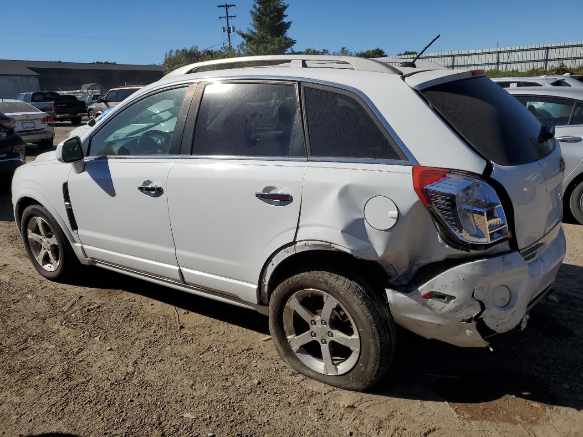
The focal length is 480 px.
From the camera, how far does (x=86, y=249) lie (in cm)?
404

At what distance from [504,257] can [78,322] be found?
3128 mm

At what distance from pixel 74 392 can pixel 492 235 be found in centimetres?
255

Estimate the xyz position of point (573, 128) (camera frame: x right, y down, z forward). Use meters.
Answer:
(3.48, -1.12, 5.97)

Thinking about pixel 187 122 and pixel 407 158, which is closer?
pixel 407 158

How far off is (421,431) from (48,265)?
3.64 m

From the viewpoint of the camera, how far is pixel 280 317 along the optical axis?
118 inches

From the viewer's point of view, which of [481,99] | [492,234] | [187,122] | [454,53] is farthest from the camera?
[454,53]

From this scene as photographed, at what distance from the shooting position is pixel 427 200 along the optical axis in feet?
7.77

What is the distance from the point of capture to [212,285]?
3270 mm

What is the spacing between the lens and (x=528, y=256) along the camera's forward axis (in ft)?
8.67

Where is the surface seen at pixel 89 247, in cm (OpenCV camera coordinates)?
(-167, 24, 400)

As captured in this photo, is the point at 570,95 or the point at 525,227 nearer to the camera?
the point at 525,227

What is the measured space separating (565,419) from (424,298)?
1.04 m

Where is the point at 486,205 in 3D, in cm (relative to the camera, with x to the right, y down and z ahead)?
(95, -6, 236)

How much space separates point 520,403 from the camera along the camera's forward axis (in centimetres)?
272

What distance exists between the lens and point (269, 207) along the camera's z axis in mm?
2824

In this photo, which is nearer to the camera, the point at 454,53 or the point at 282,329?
the point at 282,329

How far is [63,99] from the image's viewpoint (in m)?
25.6

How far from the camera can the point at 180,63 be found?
227 feet

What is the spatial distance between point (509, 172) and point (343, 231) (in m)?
0.91

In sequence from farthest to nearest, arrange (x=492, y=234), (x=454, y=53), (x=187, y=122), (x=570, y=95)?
1. (x=454, y=53)
2. (x=570, y=95)
3. (x=187, y=122)
4. (x=492, y=234)

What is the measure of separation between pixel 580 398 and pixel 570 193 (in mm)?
3983
